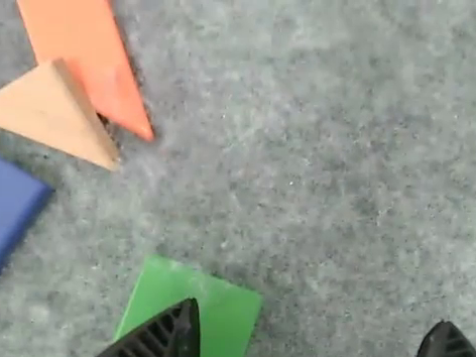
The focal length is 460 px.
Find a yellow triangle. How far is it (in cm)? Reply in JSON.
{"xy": [44, 106], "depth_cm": 13.4}
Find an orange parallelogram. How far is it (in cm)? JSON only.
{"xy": [76, 30], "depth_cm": 13.9}
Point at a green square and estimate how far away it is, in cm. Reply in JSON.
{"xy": [230, 308], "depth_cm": 13.2}
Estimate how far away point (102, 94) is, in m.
0.14
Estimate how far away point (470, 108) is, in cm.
14.6
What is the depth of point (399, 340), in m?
0.14
